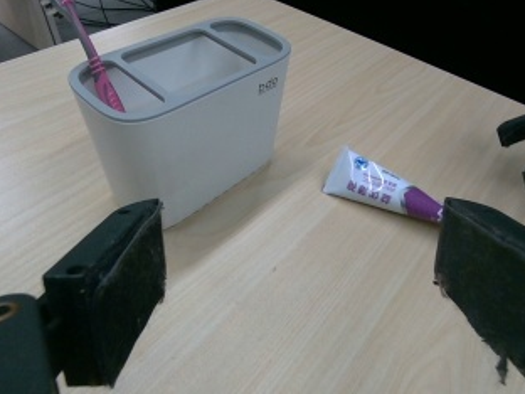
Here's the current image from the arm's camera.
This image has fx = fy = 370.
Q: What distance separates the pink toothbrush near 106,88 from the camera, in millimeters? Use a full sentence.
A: The pink toothbrush near 106,88 lies at roughly 236 mm from the camera.
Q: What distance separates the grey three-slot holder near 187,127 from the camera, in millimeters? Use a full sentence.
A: The grey three-slot holder near 187,127 lies at roughly 232 mm from the camera.
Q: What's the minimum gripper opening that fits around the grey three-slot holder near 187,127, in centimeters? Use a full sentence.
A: The physical width of the grey three-slot holder near 187,127 comes out to 14.6 cm.
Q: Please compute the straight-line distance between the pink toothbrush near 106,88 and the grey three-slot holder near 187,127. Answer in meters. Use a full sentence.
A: As the crow flies, the pink toothbrush near 106,88 to the grey three-slot holder near 187,127 is 0.060 m.
